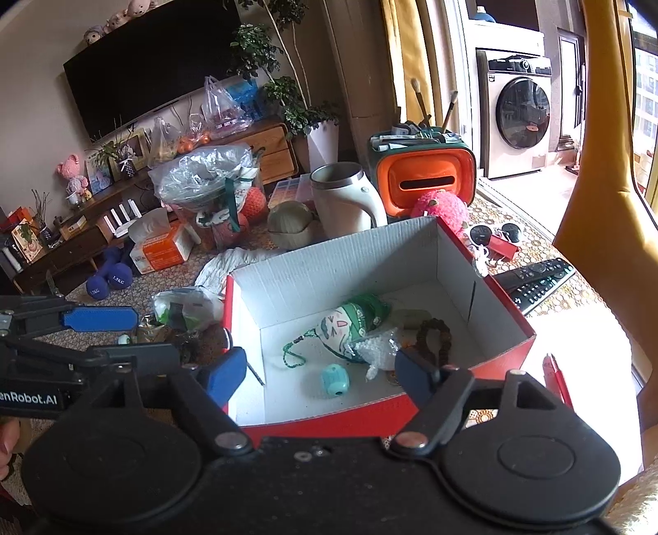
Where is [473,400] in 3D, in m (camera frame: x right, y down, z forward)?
(0.045, 0.035, 0.078)

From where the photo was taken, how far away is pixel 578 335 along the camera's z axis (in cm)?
29.3

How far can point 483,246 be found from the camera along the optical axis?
1.469ft

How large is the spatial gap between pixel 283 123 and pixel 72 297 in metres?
1.38

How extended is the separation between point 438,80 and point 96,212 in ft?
7.28

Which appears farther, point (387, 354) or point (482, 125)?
point (482, 125)

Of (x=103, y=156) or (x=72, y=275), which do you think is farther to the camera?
(x=72, y=275)

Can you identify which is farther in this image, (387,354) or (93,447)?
(387,354)

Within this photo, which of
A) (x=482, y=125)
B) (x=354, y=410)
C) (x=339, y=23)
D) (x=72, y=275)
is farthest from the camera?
(x=72, y=275)

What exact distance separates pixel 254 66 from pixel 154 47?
668 mm

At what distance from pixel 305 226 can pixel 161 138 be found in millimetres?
1408

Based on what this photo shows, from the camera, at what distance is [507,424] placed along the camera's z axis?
0.06 metres

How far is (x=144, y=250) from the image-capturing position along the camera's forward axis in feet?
1.94

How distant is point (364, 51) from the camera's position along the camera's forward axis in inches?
49.99

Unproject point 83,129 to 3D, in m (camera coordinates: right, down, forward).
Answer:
(-1.650, -1.041, 1.422)

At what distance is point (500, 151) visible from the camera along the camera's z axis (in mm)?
1497

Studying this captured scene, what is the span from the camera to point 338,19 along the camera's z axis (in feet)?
3.87

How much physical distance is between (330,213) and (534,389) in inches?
17.24

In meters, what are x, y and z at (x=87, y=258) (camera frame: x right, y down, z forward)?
(-1.661, -0.157, 1.691)

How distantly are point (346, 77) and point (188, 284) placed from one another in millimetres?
1500

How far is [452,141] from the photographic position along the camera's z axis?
467 millimetres

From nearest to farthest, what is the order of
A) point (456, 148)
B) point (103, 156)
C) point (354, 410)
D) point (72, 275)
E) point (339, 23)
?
point (354, 410)
point (456, 148)
point (339, 23)
point (103, 156)
point (72, 275)

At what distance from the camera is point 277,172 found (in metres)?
1.71
